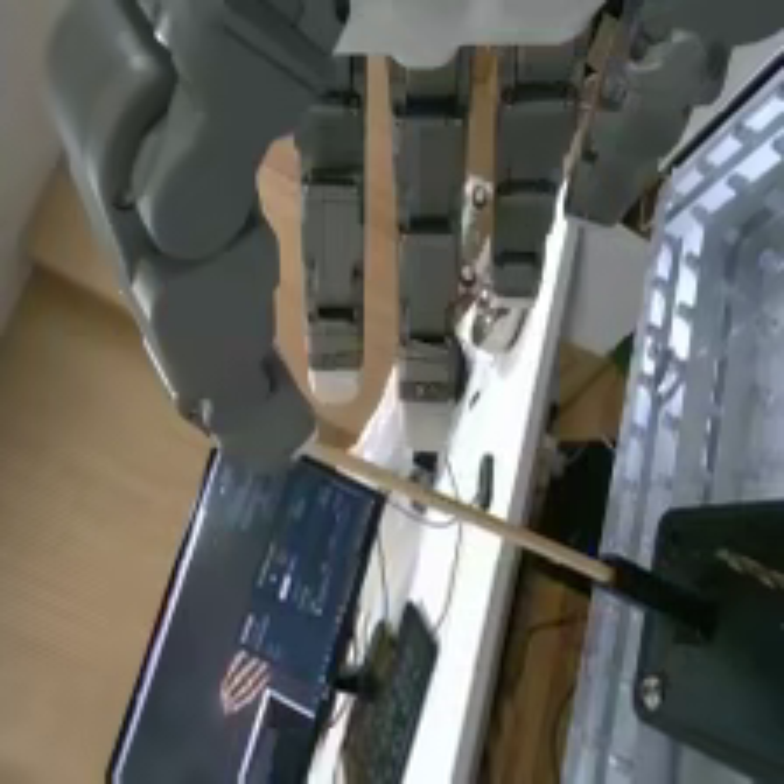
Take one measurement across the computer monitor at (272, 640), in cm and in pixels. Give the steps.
Real size ≈ 32.7 cm
Opposite edges: (166, 605), (342, 663)
Size in the image = √((342 − 166)² + (663 − 605)²) = 185 px
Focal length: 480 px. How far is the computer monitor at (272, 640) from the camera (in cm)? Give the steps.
Distance = focal length × real size ÷ size in the image = 480 × 32.7 ÷ 185 = 84.8 cm
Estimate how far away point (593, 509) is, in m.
0.87
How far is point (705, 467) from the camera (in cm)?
23.0
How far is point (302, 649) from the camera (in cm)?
85.1
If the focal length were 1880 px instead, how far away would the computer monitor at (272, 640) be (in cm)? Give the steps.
Distance = focal length × real size ÷ size in the image = 1880 × 32.7 ÷ 185 = 332.3 cm
